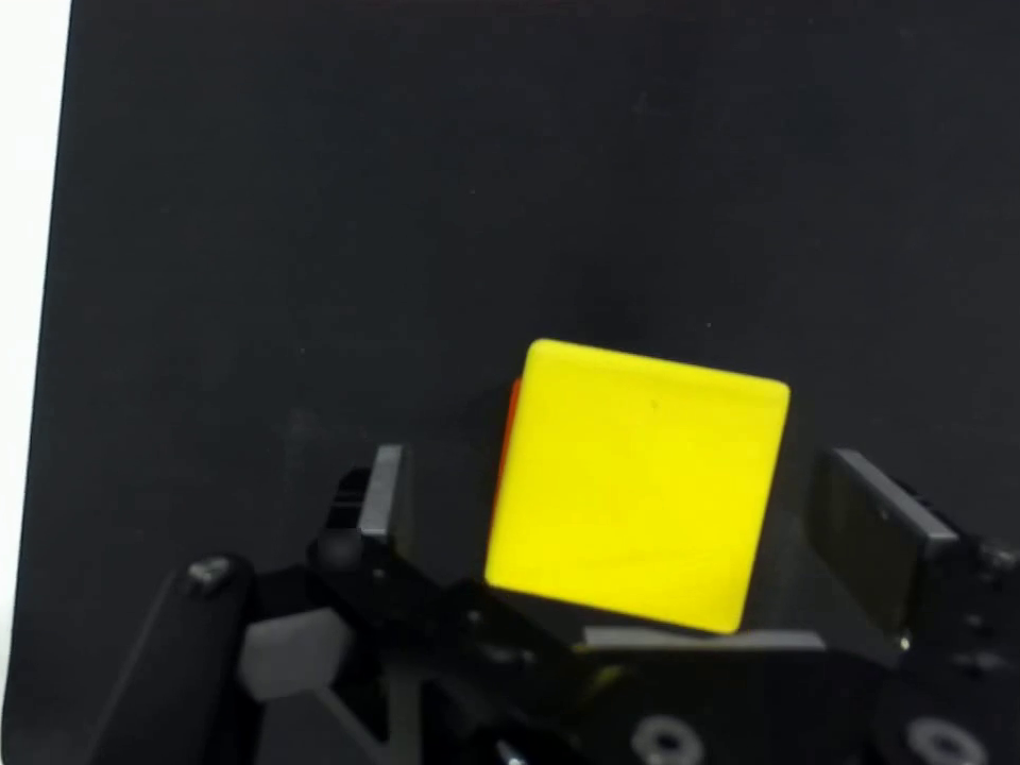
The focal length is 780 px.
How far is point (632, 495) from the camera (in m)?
0.169
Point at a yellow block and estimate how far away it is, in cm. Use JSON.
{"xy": [647, 434], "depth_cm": 16.7}
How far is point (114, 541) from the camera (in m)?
0.282
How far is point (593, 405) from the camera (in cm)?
16.7
